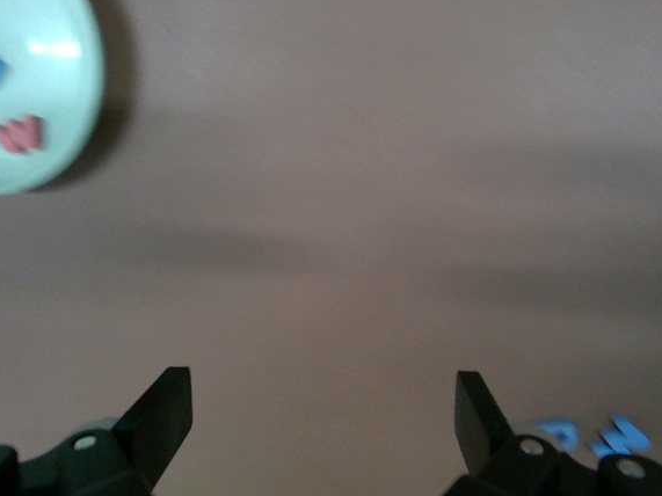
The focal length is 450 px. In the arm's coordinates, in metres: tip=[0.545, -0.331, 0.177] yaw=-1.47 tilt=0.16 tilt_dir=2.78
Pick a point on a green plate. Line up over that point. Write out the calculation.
Green plate: pixel (41, 60)
Where the gripper would land: (355, 249)
Gap right in the picture ≈ -0.221 m
Gap up in the picture ≈ 0.144 m
Picture right, in the arm's axes = (cos(yaw), sin(yaw)) = (cos(-1.47), sin(-1.47)) = (0.101, -0.995)
Picture up, in the arm's axes = (-sin(yaw), cos(yaw)) = (0.995, 0.101)
Move = gap right · picture right + gap up · picture up = -0.221 · (0.101, -0.995) + 0.144 · (0.995, 0.101) = (0.121, 0.234) m
New position = tip + move = (0.545, -0.331) + (0.121, 0.234) = (0.666, -0.097) m
Distance to move = √(0.121² + 0.234²) = 0.263 m
Lined up before the move (within 0.02 m)? 0.263 ≥ 0.02, so no
